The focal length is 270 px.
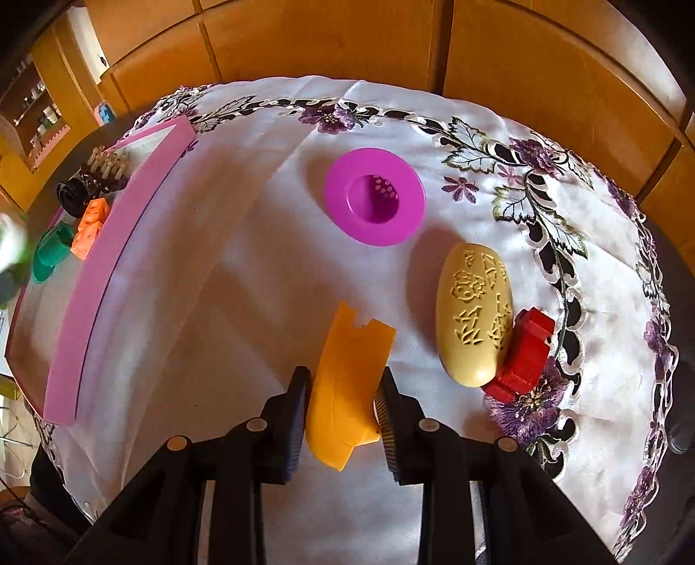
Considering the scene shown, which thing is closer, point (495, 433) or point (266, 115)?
point (495, 433)

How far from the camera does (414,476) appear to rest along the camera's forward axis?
6.2 centimetres

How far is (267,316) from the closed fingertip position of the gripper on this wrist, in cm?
5.1

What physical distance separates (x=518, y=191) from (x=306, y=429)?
0.732ft

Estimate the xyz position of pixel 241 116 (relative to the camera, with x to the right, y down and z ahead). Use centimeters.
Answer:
(-11.1, -20.7, 22.7)

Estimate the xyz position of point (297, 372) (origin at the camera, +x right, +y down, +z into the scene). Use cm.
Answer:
(-1.9, 2.9, 10.9)

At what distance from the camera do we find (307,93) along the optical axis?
0.24 metres

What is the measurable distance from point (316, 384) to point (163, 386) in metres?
0.10

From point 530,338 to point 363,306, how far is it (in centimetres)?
8.6

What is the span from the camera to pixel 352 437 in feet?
0.32

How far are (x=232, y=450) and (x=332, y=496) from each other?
0.226 ft

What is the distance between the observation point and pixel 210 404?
121 millimetres

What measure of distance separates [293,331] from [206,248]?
0.08 meters

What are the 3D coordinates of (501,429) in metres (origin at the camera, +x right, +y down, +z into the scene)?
(0.082, 0.065, 0.109)

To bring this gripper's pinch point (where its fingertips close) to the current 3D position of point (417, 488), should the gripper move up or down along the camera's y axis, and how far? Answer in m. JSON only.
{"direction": "down", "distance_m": 0.051}

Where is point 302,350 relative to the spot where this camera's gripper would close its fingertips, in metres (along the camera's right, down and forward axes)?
(-0.021, -0.013, 0.002)

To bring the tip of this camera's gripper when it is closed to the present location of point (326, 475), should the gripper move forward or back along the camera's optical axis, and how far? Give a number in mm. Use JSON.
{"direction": "back", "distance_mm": 23}

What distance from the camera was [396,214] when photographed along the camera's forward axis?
0.14 meters

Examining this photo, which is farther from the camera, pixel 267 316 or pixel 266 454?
pixel 267 316

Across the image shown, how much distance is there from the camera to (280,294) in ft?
0.47

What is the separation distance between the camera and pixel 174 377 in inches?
4.94

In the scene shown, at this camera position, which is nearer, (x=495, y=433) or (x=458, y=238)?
(x=495, y=433)

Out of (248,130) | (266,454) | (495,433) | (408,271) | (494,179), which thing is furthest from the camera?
(248,130)

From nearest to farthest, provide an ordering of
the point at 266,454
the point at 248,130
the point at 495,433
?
1. the point at 266,454
2. the point at 495,433
3. the point at 248,130

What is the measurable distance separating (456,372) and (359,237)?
0.09 metres

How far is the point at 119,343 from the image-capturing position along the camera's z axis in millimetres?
133

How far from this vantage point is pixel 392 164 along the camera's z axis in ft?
0.40
